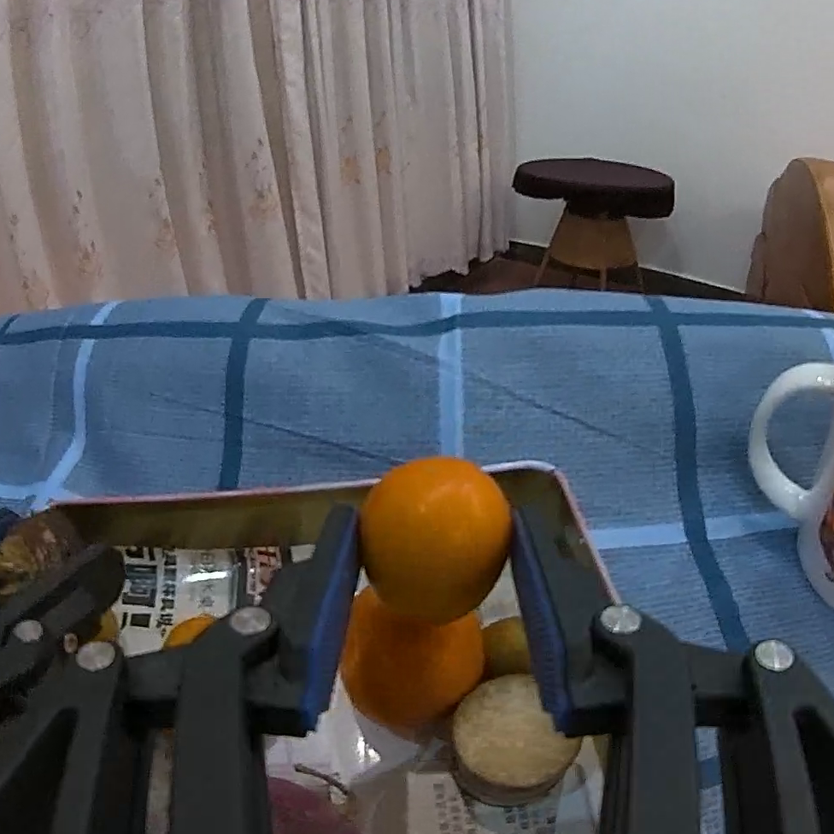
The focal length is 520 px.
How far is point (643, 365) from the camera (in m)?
0.22
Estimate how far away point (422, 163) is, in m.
1.84
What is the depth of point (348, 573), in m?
0.10
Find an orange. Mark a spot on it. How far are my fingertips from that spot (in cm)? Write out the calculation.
Where the fingertips would meet: pixel (435, 535), depth ≈ 12.9 cm
Orange: pixel (435, 521), depth ≈ 10.3 cm
Ahead = object depth - fingertip depth = 10.3 - 12.9 = -2.6 cm
Right of the fingertips ≈ 0.0 cm
Down from the fingertips ≈ -1.0 cm
Distance = √(ahead² + right² + down²) = √((-2.6)² + 0.0² + (-1.0)²) = 2.8 cm
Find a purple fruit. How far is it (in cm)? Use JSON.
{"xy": [311, 830], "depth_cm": 8.2}
